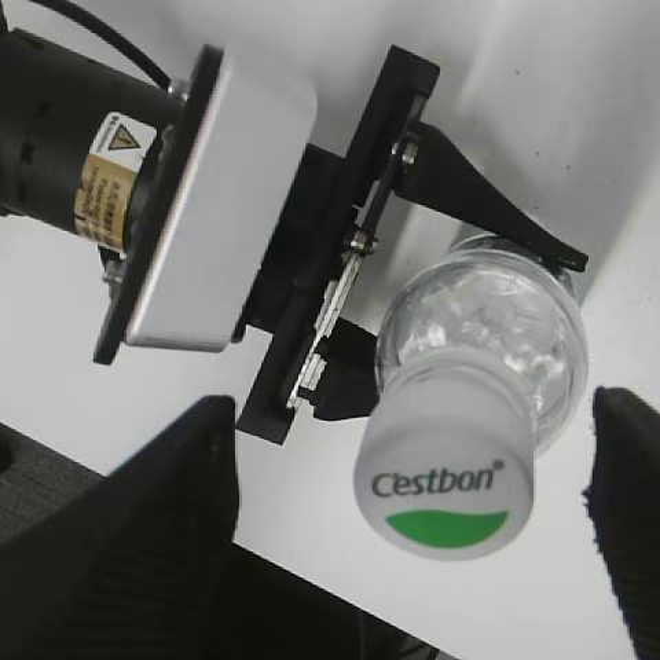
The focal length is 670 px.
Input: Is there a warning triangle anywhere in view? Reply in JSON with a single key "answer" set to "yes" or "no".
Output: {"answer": "yes"}
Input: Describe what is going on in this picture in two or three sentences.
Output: A clear bottle with a white C'estbon cap stands on a white surface, seen from above. A black and silver gripper mechanism has its two black fingers around the bottle. The dark jaws of the camera's own gripper show at the left and right edges.
Input: Aligning with the cap near column 447, row 476. Lateral correction? Vertical correction? Answer in centimeters.
Output: right: 0.5, then down: 0.0
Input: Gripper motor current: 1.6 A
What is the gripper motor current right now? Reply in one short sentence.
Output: The gripper motor current is 1.6 A.
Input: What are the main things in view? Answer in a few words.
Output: Clear capped bottle, black and silver gripper, white surface, dark jaws
Input: How much distance separates the camera from the cap near column 447, row 476? Answer in centimeters. Leave out the unit.
Output: 11.4
